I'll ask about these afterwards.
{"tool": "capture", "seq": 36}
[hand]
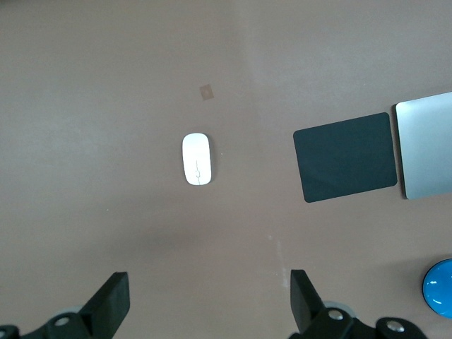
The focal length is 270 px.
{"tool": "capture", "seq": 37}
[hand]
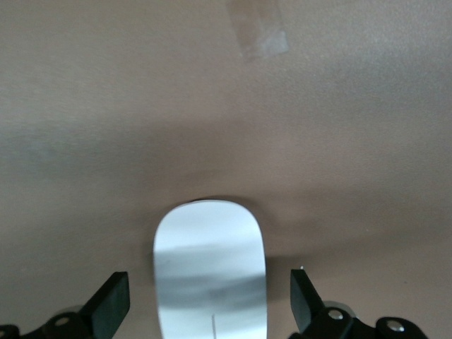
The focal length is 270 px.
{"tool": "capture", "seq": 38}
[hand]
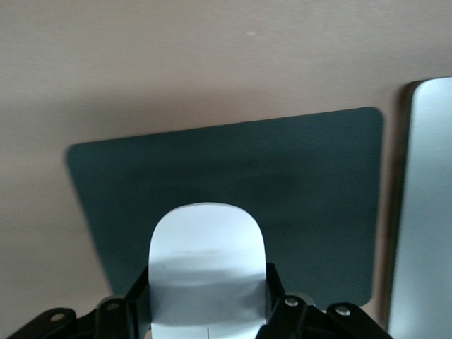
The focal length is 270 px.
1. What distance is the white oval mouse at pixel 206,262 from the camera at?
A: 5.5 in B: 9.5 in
A: 5.5 in
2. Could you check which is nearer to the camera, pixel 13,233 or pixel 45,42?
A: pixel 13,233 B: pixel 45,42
B: pixel 45,42
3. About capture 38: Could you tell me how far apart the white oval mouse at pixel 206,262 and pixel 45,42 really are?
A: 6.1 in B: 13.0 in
A: 6.1 in
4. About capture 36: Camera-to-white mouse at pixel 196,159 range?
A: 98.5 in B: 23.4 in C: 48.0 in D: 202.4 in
B: 23.4 in
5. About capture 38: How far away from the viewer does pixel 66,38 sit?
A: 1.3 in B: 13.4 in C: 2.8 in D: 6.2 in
D: 6.2 in
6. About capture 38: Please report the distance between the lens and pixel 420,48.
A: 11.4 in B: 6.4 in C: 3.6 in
B: 6.4 in
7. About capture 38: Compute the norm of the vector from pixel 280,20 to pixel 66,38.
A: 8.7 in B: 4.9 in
B: 4.9 in
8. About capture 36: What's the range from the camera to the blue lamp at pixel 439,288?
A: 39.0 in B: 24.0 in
B: 24.0 in
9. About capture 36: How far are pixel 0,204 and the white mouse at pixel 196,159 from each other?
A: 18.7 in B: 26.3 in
A: 18.7 in
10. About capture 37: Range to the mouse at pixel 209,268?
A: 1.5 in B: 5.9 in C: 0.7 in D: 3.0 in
B: 5.9 in
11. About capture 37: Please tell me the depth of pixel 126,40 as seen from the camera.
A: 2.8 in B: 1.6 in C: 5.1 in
C: 5.1 in
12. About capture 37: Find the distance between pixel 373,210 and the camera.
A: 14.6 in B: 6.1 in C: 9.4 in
B: 6.1 in
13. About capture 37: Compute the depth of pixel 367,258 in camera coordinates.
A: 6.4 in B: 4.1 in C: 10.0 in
A: 6.4 in
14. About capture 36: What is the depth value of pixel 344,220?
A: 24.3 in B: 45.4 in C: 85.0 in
A: 24.3 in
